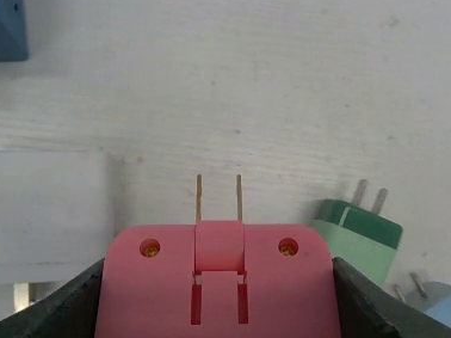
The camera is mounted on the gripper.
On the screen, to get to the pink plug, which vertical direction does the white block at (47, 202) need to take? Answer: down
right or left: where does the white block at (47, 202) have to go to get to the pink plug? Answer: right
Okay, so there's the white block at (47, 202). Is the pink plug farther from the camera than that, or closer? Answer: closer
